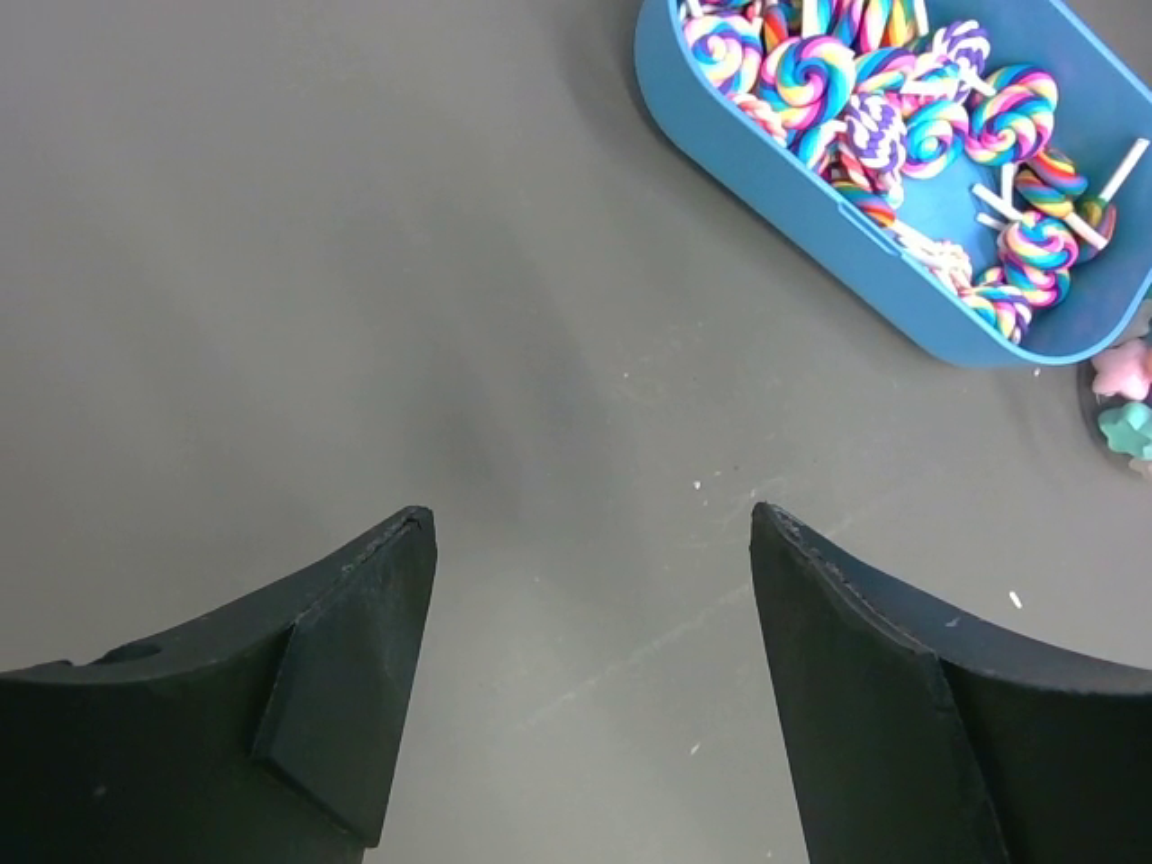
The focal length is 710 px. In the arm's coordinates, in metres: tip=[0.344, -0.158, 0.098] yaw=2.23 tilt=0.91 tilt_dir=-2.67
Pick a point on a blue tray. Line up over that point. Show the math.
Blue tray: at (1106, 103)
Going straight down, the gripper lands at: (534, 497)
Gap right in the image ≈ 0.192 m
Gap up in the image ≈ 0.133 m
Image right, in the arm's axes = (cos(yaw), sin(yaw)) = (cos(2.23), sin(2.23)) = (-0.612, 0.790)
Image up, in the arm's axes = (-sin(yaw), cos(yaw)) = (-0.790, -0.612)
Move = gap right · image right + gap up · image up = 0.192 · (-0.612, 0.790) + 0.133 · (-0.790, -0.612) = (-0.223, 0.070) m
Target = tip + move = (0.344, -0.158) + (-0.223, 0.070) = (0.121, -0.088) m
Length of the move = √((-0.223)² + 0.070²) = 0.234 m
Lined up already (within 0.02 m)? 0.234 ≥ 0.02, so no
